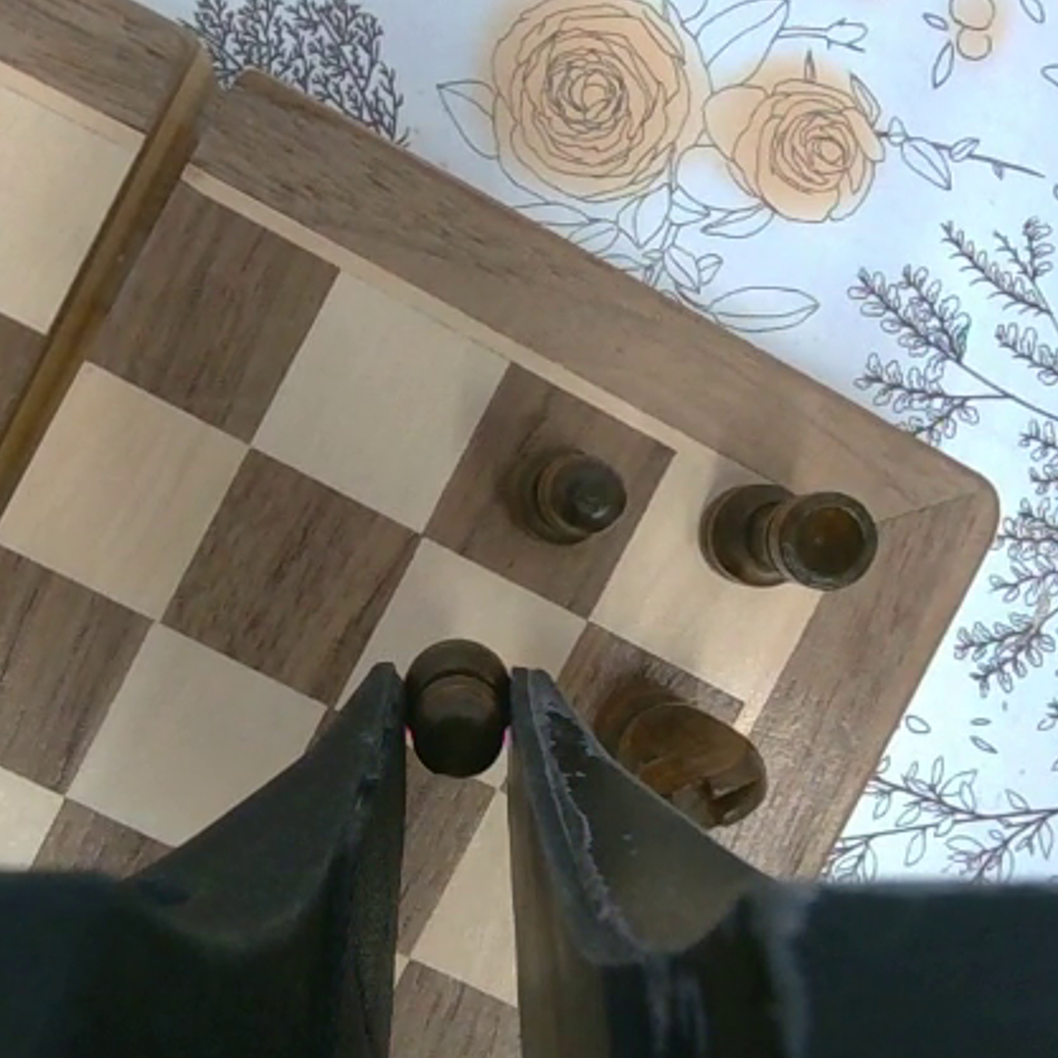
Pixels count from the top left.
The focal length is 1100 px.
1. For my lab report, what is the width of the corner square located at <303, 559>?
3.0 cm.
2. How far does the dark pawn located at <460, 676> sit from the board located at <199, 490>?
5.6 cm.
